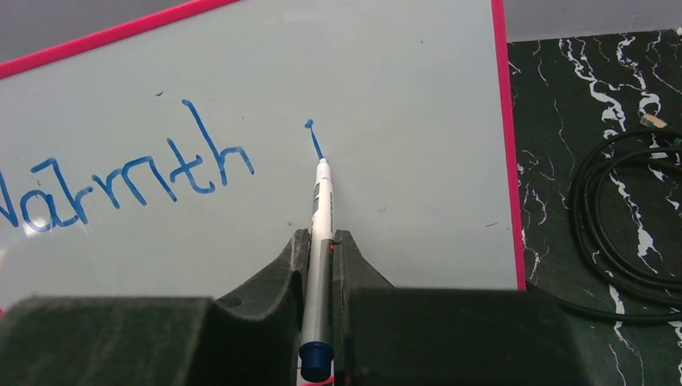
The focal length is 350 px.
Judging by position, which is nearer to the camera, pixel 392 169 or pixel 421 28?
pixel 421 28

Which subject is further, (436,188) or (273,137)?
(436,188)

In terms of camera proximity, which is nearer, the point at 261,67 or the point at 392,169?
the point at 261,67

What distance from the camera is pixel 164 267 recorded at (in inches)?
8.74

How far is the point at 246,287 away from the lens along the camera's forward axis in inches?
3.37

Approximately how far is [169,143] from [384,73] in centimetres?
12.3

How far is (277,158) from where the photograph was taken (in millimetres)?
199

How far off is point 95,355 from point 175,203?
0.190 meters

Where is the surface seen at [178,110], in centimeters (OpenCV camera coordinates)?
(-8.6, -4.6, 18.4)

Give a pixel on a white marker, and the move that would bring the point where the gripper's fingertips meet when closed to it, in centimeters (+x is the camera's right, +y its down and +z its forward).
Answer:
(321, 200), offset (-0.2, -1.6, 1.5)

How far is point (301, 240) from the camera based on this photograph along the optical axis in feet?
0.418

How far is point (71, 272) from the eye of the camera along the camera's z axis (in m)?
0.216

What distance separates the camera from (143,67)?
17.4 cm

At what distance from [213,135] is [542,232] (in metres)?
0.309

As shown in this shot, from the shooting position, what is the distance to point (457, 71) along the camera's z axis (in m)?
0.189

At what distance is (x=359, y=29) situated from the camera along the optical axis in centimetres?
17.7

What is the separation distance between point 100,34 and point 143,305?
0.615ft

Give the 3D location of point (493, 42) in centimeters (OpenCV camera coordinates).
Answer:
(8.1, -8.2, 18.5)
